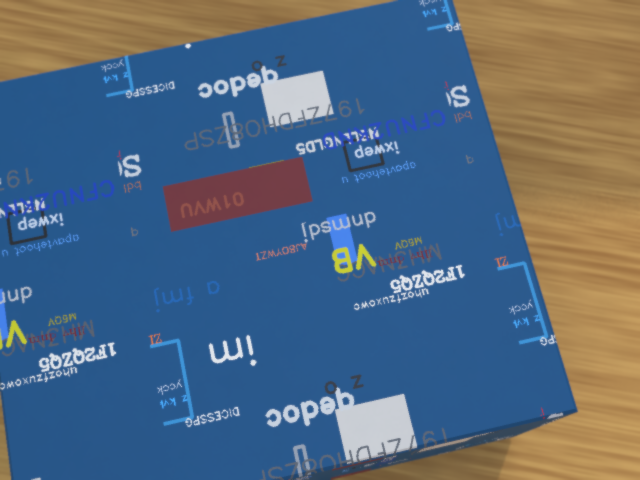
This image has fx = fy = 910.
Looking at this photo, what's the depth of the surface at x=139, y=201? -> 0.224 m
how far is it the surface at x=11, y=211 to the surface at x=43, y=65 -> 0.114 m
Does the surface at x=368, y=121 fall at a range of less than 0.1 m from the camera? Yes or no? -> no
